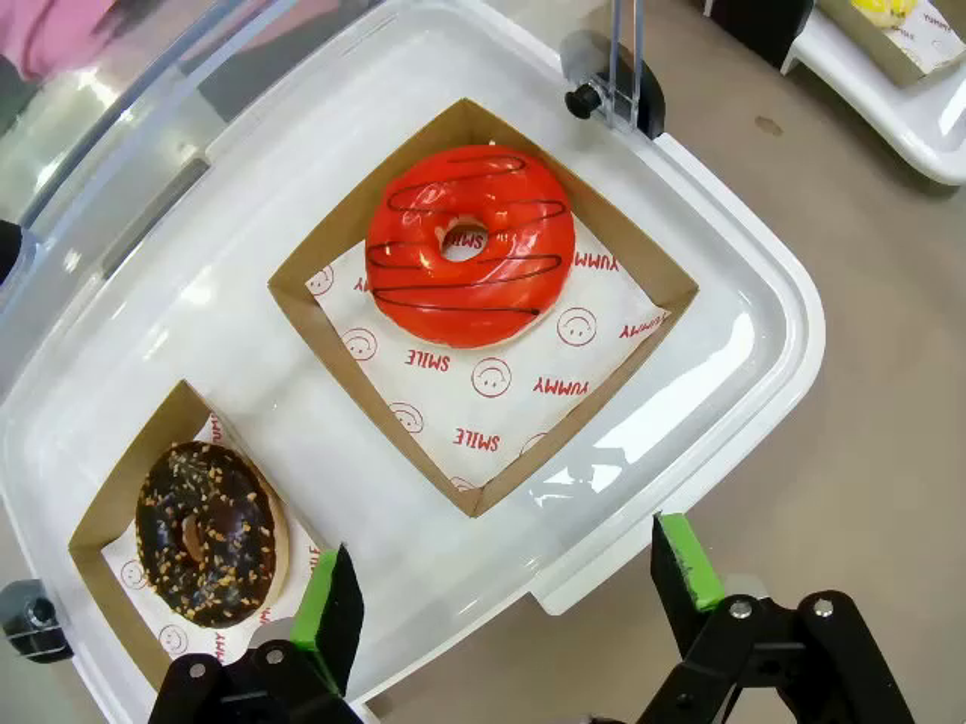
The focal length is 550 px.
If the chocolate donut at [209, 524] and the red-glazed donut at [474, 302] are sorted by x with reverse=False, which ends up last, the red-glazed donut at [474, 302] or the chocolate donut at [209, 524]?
the red-glazed donut

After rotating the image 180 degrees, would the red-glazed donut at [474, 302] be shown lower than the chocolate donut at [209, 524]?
yes

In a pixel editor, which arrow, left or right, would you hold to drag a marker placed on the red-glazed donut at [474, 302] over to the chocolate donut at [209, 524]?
left

